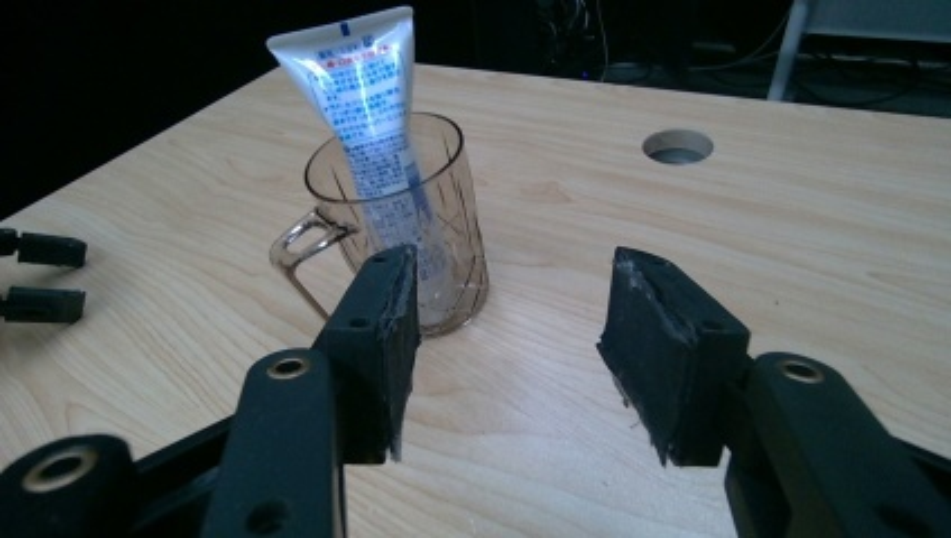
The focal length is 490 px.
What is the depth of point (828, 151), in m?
0.33
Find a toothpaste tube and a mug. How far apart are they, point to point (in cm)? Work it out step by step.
Toothpaste tube: pixel (344, 61), depth ≈ 20.8 cm
Mug: pixel (425, 216), depth ≈ 21.9 cm
Difference across the image ≈ 7.3 cm
Depth difference = 21.9 − 20.8 = 1.1 cm
Straight-line distance = √(difference across the image² + depth difference²) = √(7.3² + 1.1²) = 7.4 cm
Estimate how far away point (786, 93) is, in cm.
146.3
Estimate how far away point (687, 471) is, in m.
0.20
